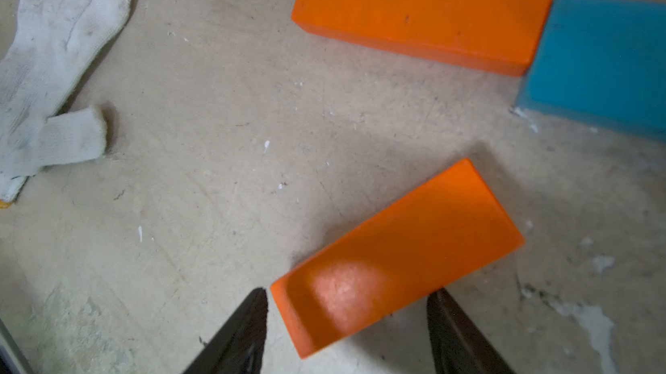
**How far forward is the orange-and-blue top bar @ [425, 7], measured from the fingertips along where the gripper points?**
roughly 41 mm

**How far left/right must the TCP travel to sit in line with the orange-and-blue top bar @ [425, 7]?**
right 26 mm

